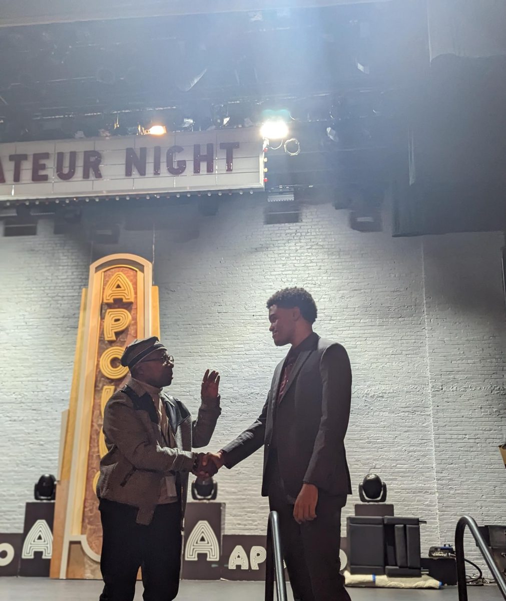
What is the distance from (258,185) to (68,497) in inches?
158

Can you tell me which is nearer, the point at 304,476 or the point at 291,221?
the point at 304,476

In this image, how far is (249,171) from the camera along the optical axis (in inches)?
258

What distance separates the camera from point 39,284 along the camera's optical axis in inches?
326

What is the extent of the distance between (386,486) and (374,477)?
0.29m

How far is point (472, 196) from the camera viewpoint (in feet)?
19.8

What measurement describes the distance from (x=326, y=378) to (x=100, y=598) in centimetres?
149

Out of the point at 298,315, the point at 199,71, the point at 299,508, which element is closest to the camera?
the point at 299,508

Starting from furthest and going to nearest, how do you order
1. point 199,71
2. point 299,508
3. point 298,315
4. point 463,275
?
1. point 463,275
2. point 199,71
3. point 298,315
4. point 299,508

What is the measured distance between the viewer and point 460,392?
7.38 metres

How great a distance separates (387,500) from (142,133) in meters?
5.33

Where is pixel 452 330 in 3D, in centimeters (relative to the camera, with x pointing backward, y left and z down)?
(-756, -257, 38)

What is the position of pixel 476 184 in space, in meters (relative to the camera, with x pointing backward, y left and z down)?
(-5.41, -2.05, -1.07)

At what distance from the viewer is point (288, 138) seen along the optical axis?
777cm

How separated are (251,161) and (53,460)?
4522 millimetres

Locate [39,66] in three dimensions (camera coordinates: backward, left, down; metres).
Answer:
(-6.43, 2.34, -2.56)

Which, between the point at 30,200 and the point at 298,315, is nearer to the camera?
the point at 298,315

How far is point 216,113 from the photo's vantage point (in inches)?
277

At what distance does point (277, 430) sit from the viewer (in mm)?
2719

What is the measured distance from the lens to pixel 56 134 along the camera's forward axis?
748cm

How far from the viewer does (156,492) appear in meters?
2.78

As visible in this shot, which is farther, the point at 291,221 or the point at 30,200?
the point at 291,221

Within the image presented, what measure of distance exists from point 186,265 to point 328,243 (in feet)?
6.57
